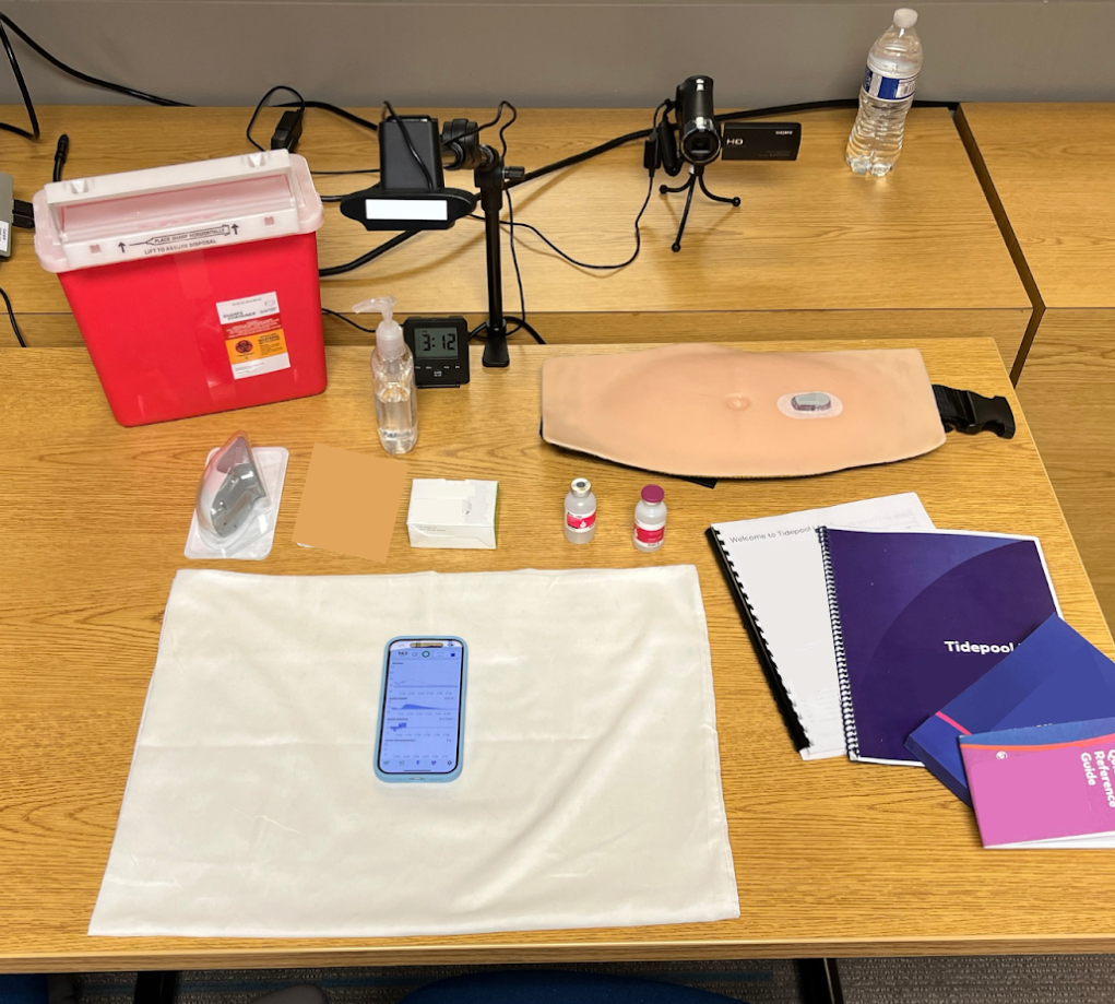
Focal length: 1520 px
<question>What's the distance between the sharps container white lid at pixel (174, 210) and the spiral binding coil at pixel (840, 649) in m?</question>
<answer>0.77 m</answer>
<question>Need depth of the red sharps container at pixel (191, 282) from the camera. Answer in m.</question>
<answer>1.49 m</answer>
<question>Find the distance between the spiral notebook at pixel (799, 605) and the camera. Answer in m.</question>
<answer>1.46 m</answer>
<question>What's the range from the camera to the sharps container white lid at pixel (174, 210) in m?</question>
<answer>1.47 m</answer>
